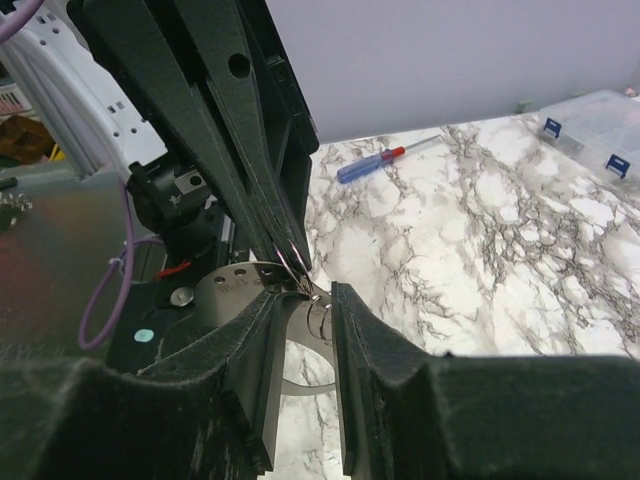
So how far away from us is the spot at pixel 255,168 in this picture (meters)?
0.147 meters, roughly.

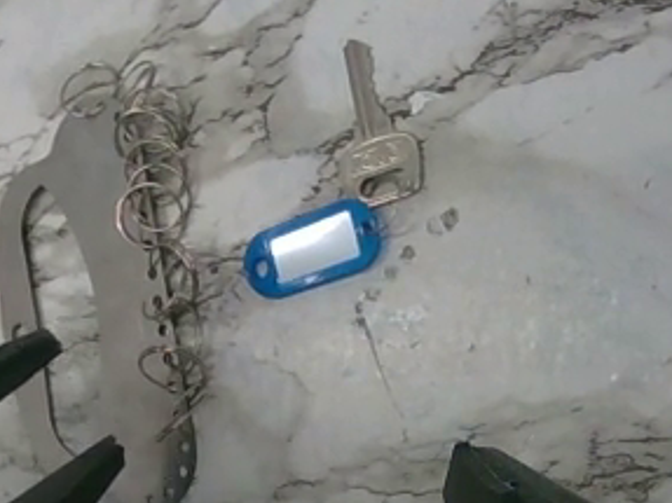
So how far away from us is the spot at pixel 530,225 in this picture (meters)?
0.259 meters, roughly.

